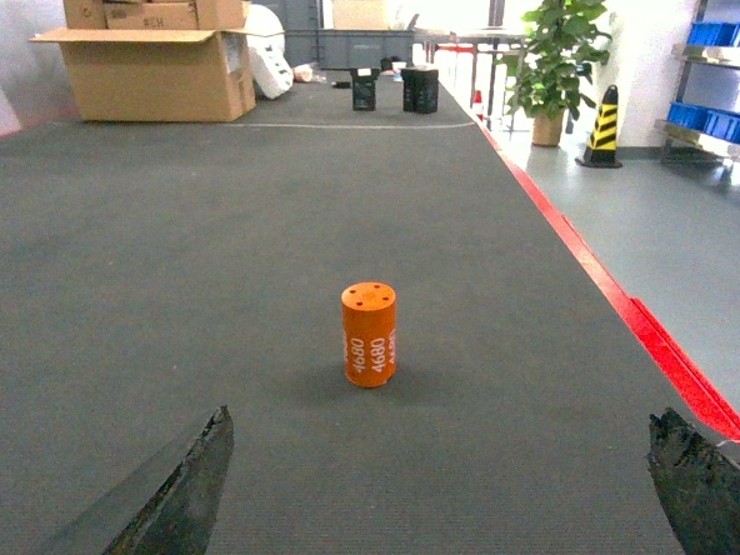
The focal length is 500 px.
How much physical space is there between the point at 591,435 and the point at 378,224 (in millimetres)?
483

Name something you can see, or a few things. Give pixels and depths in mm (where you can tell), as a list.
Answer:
- steel shelf (720,145)
- potted plant (551,51)
- orange cap (368,334): 402 mm

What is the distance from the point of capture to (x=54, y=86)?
1591 mm

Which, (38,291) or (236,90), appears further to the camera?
(236,90)

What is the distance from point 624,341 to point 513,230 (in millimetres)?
307

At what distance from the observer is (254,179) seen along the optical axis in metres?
0.99

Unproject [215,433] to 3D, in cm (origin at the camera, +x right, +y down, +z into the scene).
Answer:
(-2.7, 2.7, 8.8)

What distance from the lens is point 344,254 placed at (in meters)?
0.68

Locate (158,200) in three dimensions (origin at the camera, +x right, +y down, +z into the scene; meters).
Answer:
(-0.367, -0.133, 0.883)

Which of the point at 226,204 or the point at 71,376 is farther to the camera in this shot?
the point at 226,204

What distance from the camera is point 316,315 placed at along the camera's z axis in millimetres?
537

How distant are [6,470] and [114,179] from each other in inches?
29.91

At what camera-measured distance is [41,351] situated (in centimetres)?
48.8

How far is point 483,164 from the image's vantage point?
107.0 cm

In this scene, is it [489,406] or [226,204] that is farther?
[226,204]

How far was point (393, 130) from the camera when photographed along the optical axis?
4.538 ft

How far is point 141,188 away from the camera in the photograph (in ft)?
3.11
